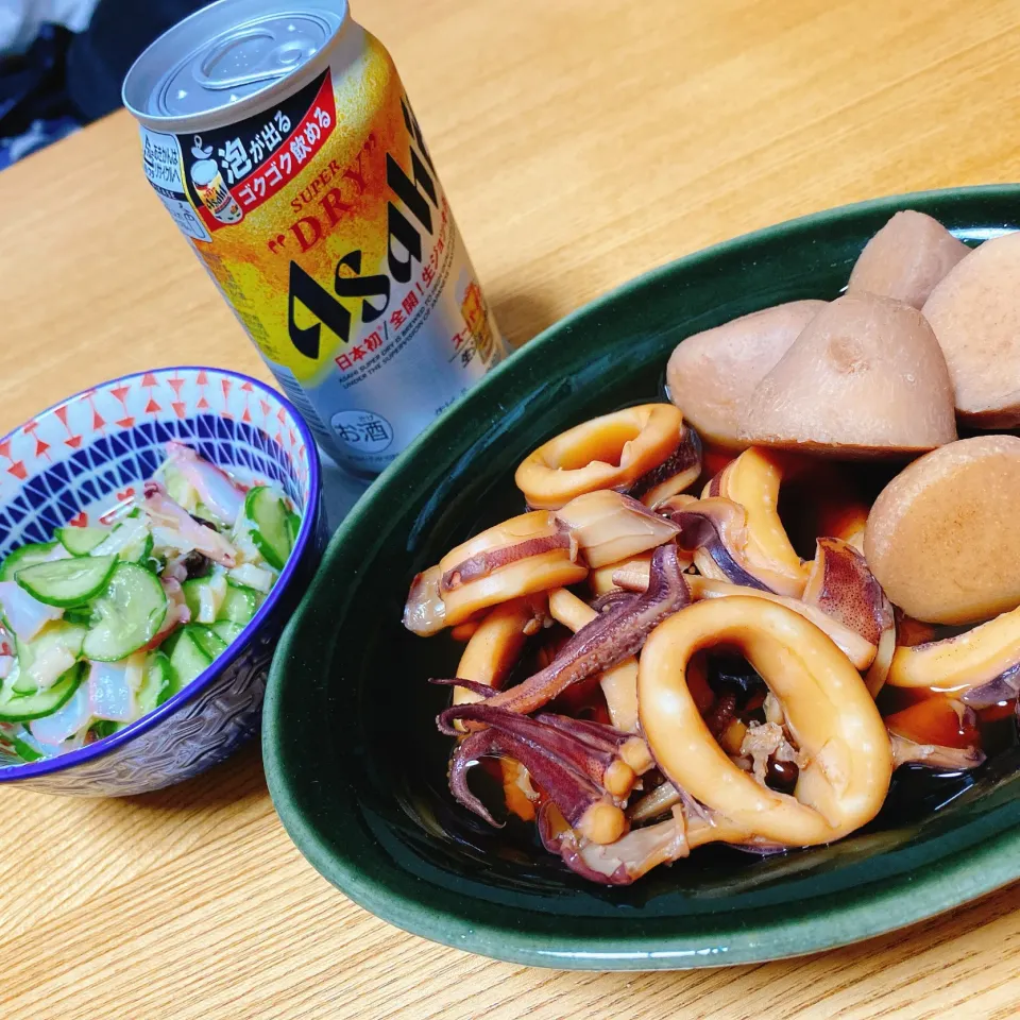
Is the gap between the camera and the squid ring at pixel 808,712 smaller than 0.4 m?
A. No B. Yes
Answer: B.
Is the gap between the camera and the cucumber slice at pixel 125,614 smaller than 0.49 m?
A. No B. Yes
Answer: B.
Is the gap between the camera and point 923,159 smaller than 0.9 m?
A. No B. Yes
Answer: B.
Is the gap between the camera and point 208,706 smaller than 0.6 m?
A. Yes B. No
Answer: A.
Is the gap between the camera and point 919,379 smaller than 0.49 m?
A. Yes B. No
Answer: A.
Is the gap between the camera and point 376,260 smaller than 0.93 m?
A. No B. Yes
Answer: B.
